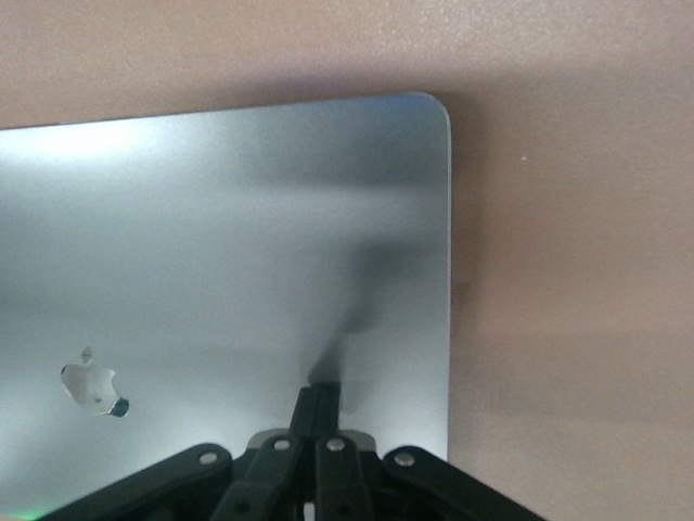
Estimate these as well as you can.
**How far off is point (243,448) from whoever took this picture? Roughly is fine. Tell me briefly.**
18 cm or so.

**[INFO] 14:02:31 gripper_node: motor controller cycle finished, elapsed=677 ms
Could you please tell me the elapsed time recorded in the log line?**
677 ms

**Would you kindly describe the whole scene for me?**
A closed silver laptop with a shiny apple-shaped logo lies on a plain tan or pinkish-beige surface. A black gripper reaches in from the bottom edge, and its dark, blurry reflection shows on the metal. Soft light brightens the upper left of the laptop.

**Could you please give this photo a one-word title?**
Laptop

**Camera-to-lid at (217,217) range? Roughly is fine. Tell me briefly.**
14 cm from the camera.

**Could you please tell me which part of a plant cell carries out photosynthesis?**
The chloroplast

